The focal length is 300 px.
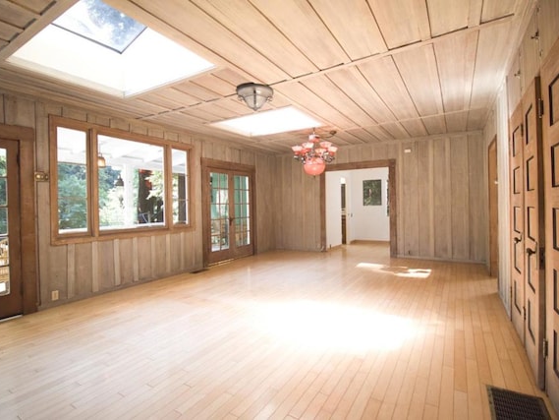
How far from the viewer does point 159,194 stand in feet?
20.3

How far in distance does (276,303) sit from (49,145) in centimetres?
368

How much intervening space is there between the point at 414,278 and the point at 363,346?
288 centimetres

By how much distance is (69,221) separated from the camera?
4.28 metres

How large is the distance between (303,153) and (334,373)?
12.2 feet

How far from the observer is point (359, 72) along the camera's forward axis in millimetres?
3411

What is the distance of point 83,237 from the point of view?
429 centimetres

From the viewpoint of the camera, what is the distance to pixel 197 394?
6.85ft

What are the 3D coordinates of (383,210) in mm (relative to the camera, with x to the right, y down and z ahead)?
(3502, 34, 10431)

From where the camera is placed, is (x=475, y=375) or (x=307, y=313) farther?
(x=307, y=313)

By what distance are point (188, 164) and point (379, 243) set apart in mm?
6683

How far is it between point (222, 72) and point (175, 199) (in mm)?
3261

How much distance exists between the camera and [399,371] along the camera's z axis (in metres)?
2.38

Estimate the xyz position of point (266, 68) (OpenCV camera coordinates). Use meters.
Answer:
(-0.14, -1.50, 3.23)

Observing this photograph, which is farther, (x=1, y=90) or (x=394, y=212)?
(x=394, y=212)

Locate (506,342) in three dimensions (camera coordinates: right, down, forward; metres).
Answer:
(2.06, 1.21, 2.85)

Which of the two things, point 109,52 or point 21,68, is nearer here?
point 21,68

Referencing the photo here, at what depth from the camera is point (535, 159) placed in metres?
2.13

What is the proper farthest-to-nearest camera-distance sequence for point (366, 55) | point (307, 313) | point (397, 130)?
point (397, 130)
point (307, 313)
point (366, 55)

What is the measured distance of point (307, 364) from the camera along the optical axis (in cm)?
248

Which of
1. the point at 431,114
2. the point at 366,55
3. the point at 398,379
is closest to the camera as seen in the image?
the point at 398,379

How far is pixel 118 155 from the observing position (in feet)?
22.4

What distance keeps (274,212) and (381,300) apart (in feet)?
16.5
